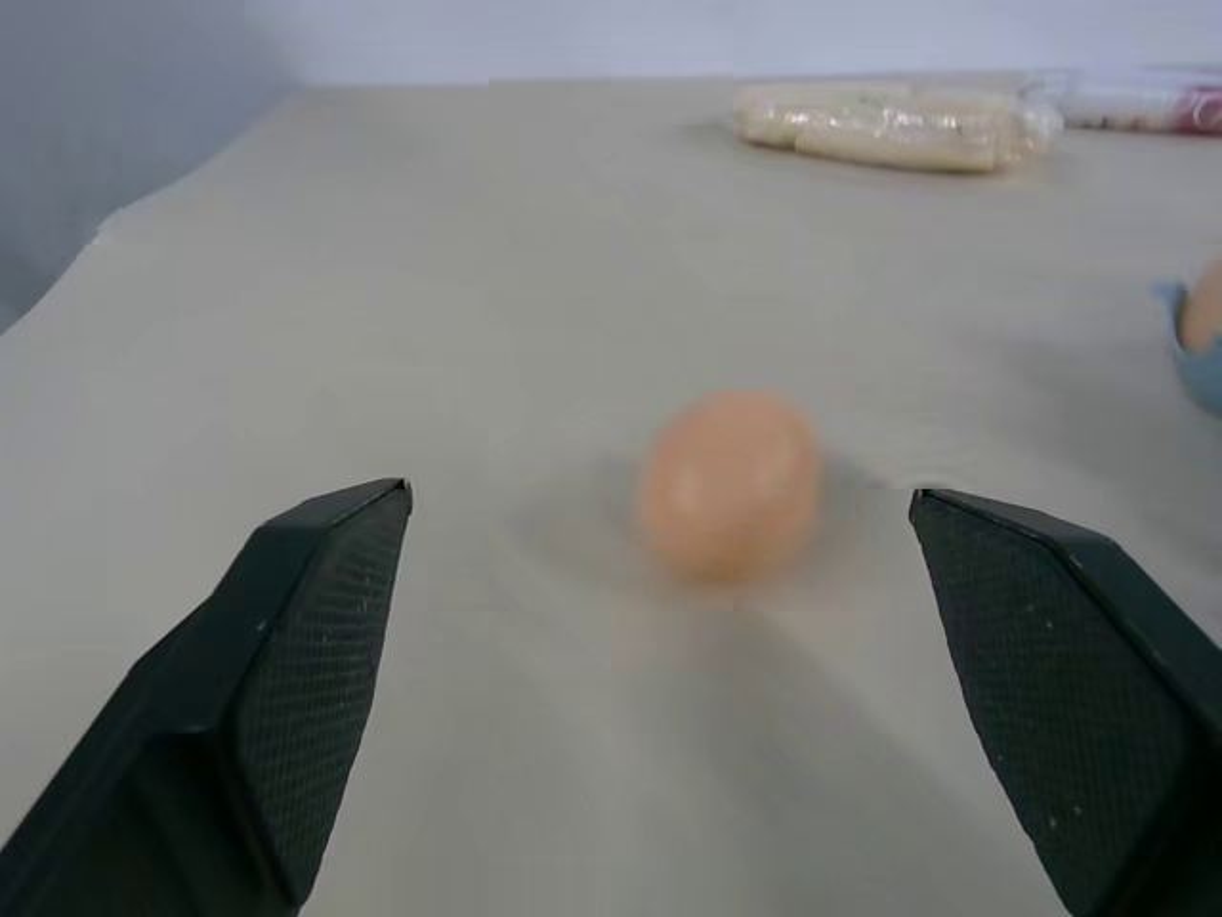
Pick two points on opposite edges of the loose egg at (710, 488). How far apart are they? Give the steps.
Physical size ≈ 4.0 cm
Opposite edges: (638, 488), (820, 488)
Size in pixels = 820 − 638 = 182 px
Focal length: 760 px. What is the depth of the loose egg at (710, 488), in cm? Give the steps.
Distance from the camera = focal length × physical size / size in pixels = 760 × 4.0 / 182 = 16.7 cm
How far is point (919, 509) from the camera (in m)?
0.103
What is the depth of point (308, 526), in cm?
7.6
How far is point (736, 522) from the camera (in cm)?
15.9
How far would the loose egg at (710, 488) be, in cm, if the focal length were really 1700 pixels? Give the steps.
Distance from the camera = focal length × physical size / size in pixels = 1700 × 4.0 / 182 = 37.4 cm
